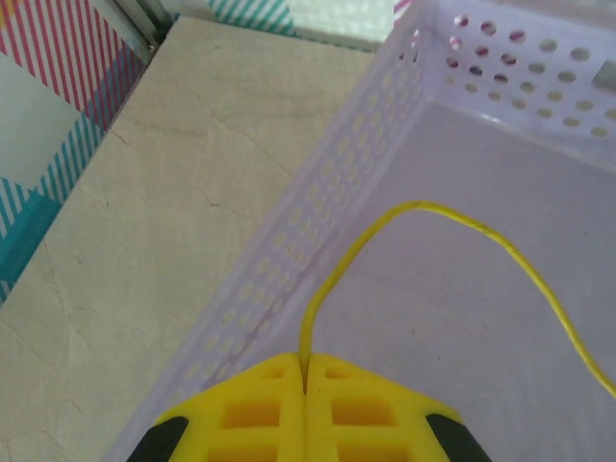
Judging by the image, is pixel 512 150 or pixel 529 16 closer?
pixel 529 16

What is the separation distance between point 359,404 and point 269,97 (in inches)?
10.66

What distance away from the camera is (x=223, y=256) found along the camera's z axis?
0.875ft

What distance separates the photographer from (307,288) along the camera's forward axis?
24.0 cm

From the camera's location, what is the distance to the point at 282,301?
0.229m

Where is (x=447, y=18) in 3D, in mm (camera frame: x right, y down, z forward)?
(78, -115, 201)

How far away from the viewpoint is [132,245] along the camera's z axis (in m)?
0.288

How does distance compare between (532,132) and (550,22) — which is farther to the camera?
(532,132)

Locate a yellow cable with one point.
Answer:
(423, 207)

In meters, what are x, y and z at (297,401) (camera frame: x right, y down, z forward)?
(-0.001, 0.031, 0.068)

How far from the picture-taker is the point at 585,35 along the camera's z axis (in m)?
0.173

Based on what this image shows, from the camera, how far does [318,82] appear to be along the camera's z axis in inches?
11.54

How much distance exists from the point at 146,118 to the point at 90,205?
87 millimetres

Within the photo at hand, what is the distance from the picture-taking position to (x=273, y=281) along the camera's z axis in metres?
0.203

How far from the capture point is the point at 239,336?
0.200m

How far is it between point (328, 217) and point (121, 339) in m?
0.172

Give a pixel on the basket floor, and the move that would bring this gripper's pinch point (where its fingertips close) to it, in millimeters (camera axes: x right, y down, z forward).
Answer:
[462, 318], offset (91, 14, 123)

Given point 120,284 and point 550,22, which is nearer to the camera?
point 550,22

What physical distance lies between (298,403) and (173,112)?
0.305 meters
